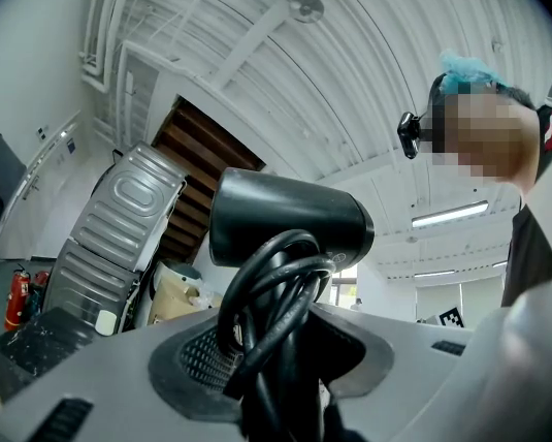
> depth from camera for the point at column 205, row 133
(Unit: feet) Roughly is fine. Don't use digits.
Five feet
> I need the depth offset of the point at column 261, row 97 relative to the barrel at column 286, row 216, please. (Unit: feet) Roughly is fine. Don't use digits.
Four feet
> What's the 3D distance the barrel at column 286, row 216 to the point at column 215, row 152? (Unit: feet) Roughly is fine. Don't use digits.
Seven feet
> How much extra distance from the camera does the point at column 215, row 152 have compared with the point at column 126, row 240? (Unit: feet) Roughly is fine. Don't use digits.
Three feet
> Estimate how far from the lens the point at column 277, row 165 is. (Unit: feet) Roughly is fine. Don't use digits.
Six feet
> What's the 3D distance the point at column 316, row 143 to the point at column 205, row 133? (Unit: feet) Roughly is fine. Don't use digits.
Four feet
